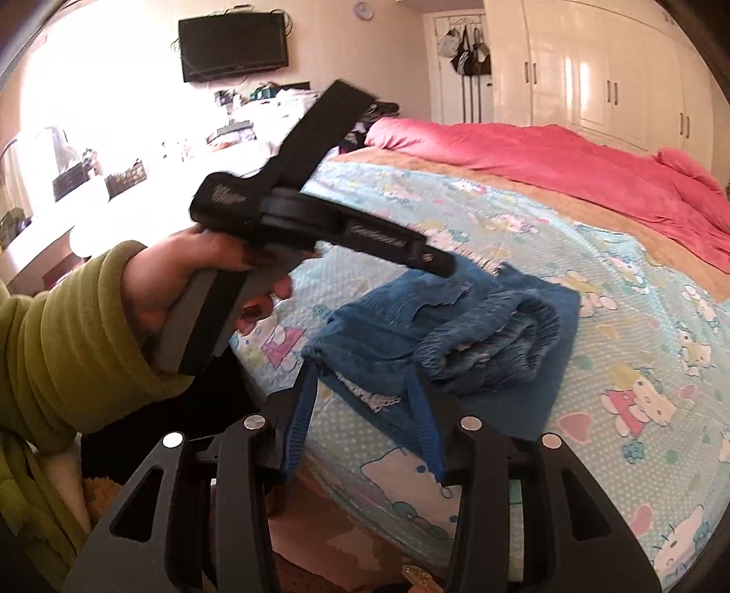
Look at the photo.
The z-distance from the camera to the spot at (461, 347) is 7.1 in.
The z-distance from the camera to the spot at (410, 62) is 90.8 in.
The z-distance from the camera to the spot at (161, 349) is 5.8 in.
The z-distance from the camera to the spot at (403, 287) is 9.7 in.
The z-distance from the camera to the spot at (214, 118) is 51.1 in.
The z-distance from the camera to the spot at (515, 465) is 2.4 in.
